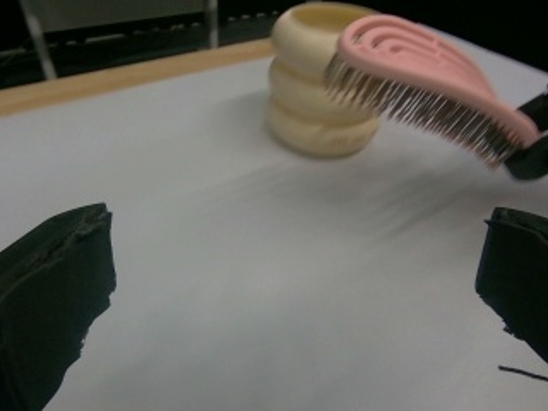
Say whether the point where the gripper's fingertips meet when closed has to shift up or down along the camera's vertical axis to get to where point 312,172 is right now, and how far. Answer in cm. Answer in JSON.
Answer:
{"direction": "up", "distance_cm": 3.5}

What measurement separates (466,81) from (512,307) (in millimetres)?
162

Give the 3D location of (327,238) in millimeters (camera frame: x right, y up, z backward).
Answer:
(37, -23, -256)

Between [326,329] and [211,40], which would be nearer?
[326,329]

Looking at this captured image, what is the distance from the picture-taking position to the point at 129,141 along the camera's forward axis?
31.7 centimetres

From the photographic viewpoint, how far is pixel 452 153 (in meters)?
0.347

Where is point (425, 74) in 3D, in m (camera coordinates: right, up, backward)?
(0.078, 0.067, -0.193)

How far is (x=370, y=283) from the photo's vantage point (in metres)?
0.233

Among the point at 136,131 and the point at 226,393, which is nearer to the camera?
the point at 226,393

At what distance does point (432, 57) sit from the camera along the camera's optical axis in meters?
0.205

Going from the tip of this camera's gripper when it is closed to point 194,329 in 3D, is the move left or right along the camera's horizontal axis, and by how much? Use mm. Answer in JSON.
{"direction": "left", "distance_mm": 49}

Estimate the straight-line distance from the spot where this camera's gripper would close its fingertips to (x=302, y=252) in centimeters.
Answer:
13.5

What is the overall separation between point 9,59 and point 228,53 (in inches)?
55.17

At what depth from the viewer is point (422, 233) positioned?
0.268 meters

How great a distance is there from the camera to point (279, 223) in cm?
26.3

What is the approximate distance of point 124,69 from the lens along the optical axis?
0.458m

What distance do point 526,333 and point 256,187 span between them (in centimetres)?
22.4

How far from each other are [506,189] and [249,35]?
2.130 m

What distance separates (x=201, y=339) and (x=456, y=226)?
0.198 meters

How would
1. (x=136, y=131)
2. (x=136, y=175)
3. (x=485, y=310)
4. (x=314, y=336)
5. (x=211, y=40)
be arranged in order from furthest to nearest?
1. (x=211, y=40)
2. (x=136, y=131)
3. (x=136, y=175)
4. (x=485, y=310)
5. (x=314, y=336)

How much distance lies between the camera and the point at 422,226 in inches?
10.76

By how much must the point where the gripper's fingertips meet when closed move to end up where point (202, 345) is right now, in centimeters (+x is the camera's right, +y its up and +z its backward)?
(-4.3, -6.6, -8.0)

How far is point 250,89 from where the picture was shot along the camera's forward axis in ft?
1.328

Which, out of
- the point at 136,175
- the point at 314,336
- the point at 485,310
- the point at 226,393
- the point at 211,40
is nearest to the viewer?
the point at 226,393

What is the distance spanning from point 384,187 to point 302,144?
0.248 ft

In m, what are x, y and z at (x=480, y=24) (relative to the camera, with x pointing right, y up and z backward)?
(0.438, 0.384, -0.800)
